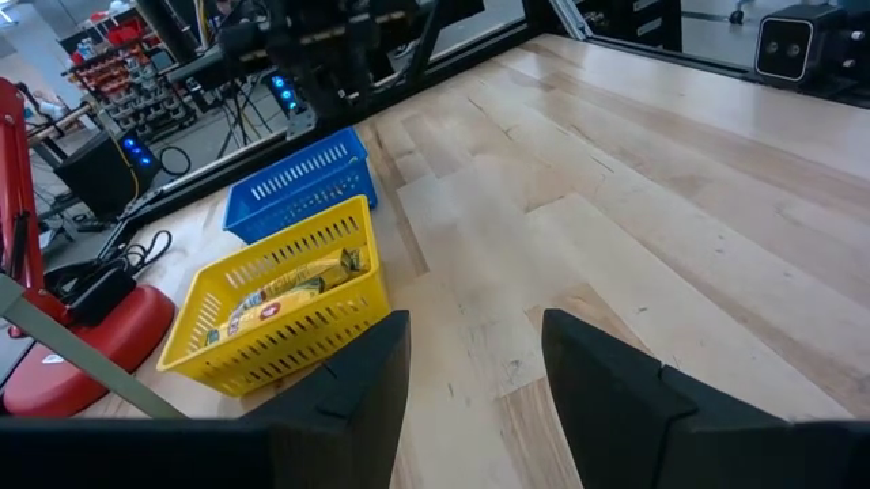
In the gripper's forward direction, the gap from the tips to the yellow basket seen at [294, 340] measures 15 cm.
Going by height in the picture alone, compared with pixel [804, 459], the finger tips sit higher.
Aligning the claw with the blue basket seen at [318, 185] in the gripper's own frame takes 12 cm to the left and 3 cm down.
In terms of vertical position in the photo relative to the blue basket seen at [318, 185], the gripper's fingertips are further down.
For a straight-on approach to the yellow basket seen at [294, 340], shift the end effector 10 cm to the left and 10 cm down.
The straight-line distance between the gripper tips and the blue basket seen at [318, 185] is 34 cm.
